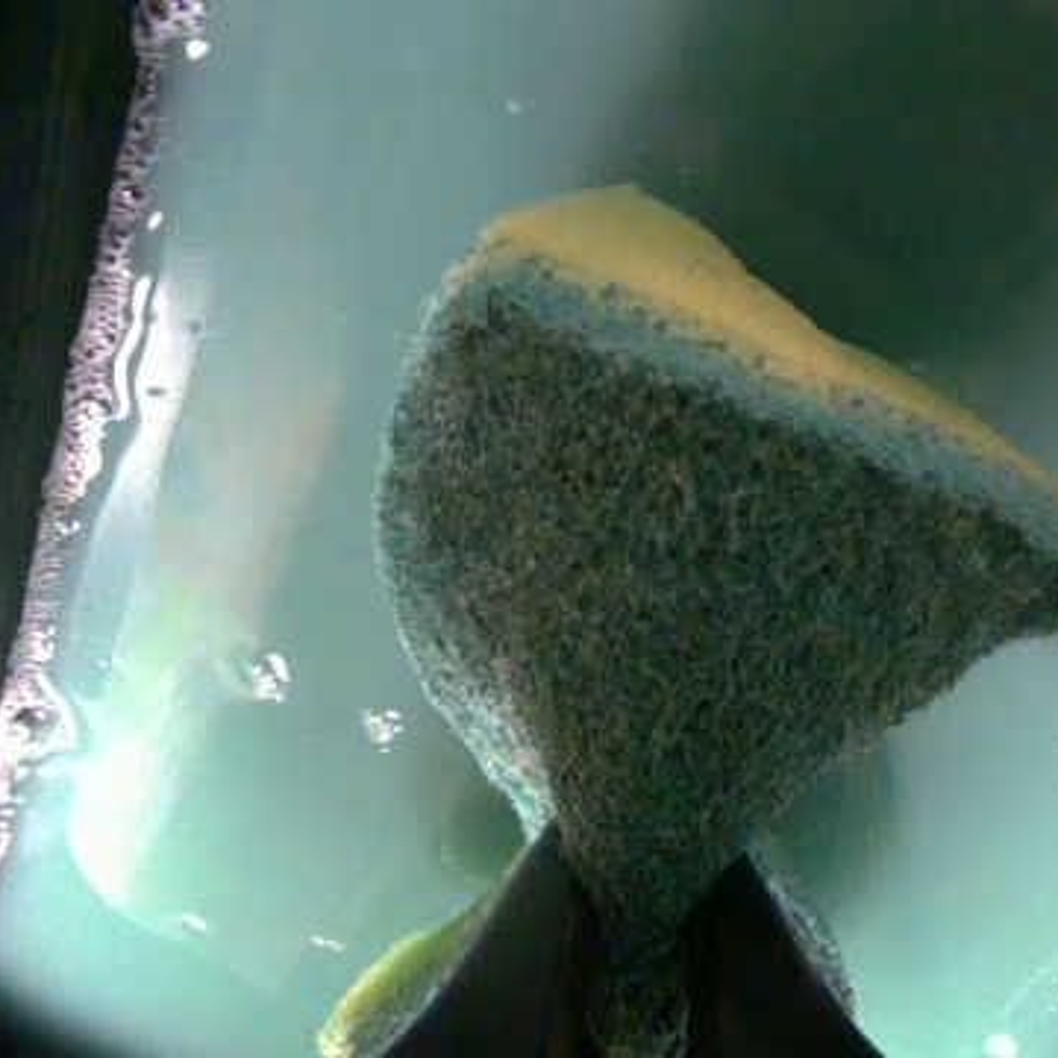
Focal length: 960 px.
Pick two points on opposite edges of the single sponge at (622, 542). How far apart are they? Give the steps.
Physical size ≈ 5.0 cm
Endpoints: (424, 327), (830, 768)
Size in the image = √((830 − 424)² + (768 − 327)²) = 599 px
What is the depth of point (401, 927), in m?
0.155
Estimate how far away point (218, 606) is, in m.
0.132
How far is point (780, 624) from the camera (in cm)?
7.4
